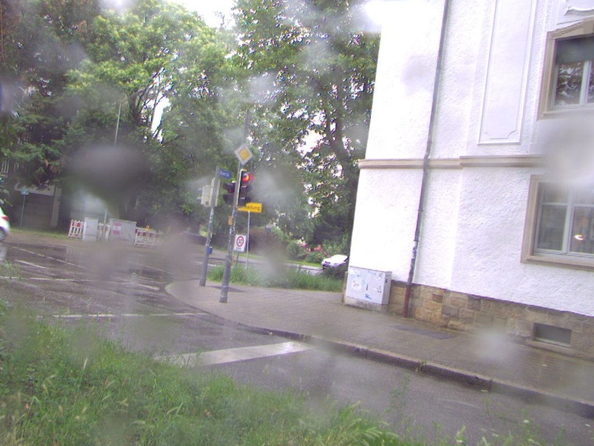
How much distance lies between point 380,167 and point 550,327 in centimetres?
553

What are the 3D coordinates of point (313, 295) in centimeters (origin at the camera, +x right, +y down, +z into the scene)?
(46, 212, 1650)

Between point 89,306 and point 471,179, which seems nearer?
point 89,306

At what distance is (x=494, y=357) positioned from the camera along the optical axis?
32.9 feet

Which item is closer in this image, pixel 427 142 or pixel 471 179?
pixel 471 179

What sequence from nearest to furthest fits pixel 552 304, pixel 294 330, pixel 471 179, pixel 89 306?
pixel 89 306 → pixel 294 330 → pixel 552 304 → pixel 471 179

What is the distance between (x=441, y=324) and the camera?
13.2 m

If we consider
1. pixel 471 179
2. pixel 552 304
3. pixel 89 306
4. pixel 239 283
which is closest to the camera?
pixel 89 306

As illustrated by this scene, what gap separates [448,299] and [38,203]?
42.3 meters

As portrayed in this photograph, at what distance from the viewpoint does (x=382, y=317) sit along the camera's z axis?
13525 millimetres

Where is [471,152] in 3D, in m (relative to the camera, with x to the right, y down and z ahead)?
(3.99, -1.57, 13.09)

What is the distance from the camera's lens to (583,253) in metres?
11.8

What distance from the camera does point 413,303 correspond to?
13828 millimetres

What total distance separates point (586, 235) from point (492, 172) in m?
2.23

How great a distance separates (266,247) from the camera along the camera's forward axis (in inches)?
1749

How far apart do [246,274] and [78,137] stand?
697 inches

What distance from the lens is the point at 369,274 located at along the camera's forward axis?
46.9 ft

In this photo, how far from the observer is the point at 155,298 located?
12133 millimetres

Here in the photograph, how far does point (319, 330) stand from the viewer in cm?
1033

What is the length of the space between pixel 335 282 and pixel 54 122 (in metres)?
20.0

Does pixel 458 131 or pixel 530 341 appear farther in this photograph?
pixel 458 131

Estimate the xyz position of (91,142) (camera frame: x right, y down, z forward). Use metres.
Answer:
(-12.35, -4.63, 31.02)

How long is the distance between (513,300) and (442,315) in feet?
5.59
